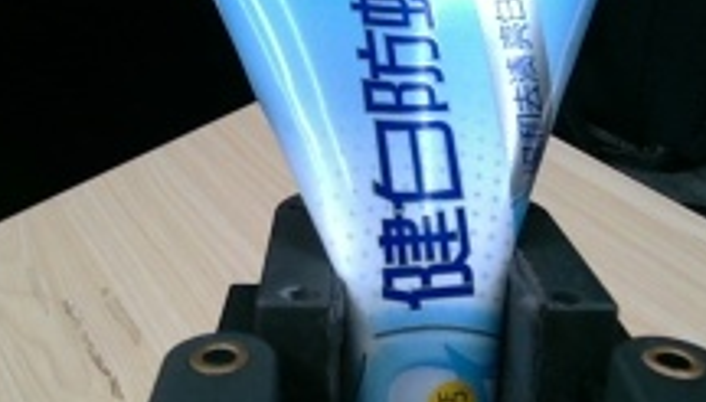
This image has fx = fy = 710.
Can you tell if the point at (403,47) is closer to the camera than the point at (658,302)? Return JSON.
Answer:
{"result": true}
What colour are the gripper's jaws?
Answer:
Black or dark grey
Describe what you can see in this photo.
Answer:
A blue and white tube with large dark blue Chinese characters sits between the two dark jaws of a gripper. Behind it is a light wood-grain surface, and the area beyond that is very dark.
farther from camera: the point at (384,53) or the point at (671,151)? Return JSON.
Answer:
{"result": "point at (671,151)"}
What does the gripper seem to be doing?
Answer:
It seems to be gripping or picking up a tube that looks like toothpaste.
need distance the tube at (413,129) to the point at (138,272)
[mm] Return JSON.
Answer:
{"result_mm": 398}
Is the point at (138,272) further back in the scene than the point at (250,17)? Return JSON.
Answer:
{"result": true}
